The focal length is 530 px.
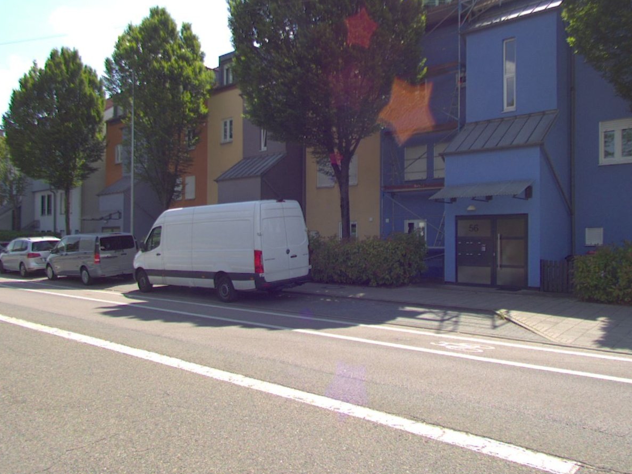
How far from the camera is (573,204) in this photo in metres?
16.0

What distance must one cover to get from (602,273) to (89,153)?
28.7 m

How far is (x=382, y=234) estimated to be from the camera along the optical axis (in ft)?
64.5

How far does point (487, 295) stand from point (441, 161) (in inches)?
258

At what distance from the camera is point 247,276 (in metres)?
13.5

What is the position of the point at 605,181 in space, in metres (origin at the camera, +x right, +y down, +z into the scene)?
(8.49, -1.58, 15.51)

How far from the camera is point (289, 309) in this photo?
43.5 feet

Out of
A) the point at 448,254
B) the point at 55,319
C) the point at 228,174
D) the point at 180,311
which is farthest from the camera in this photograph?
the point at 228,174

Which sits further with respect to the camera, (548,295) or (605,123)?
(605,123)

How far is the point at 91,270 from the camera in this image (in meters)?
19.7

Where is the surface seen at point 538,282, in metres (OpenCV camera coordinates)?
(6.02, 1.20, 14.34)

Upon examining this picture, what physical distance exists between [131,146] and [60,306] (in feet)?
51.6

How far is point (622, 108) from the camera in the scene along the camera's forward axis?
15.2 metres

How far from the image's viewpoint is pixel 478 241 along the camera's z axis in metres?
15.6

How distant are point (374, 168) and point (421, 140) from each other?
2.27 meters

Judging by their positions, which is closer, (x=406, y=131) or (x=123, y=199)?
(x=406, y=131)

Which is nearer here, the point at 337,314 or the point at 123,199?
the point at 337,314

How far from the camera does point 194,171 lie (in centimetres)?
2908

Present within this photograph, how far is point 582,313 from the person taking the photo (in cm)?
1099

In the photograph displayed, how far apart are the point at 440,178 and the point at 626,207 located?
6014mm

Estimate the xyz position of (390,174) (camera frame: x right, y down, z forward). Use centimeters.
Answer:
(288, -235, 2049)

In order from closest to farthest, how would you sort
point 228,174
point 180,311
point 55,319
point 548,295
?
point 55,319, point 180,311, point 548,295, point 228,174

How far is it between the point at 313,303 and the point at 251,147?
1218 centimetres
